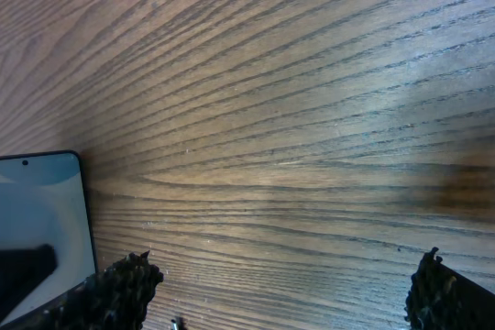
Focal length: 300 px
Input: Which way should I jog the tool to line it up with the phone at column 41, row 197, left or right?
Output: Left
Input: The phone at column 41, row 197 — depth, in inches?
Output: Roughly 7.9 in
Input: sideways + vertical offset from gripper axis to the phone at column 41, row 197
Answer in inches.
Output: Left 6.6 in and down 1.3 in
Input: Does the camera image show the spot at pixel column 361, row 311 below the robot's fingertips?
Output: Yes
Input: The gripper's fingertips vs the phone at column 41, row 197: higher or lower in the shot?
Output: Lower
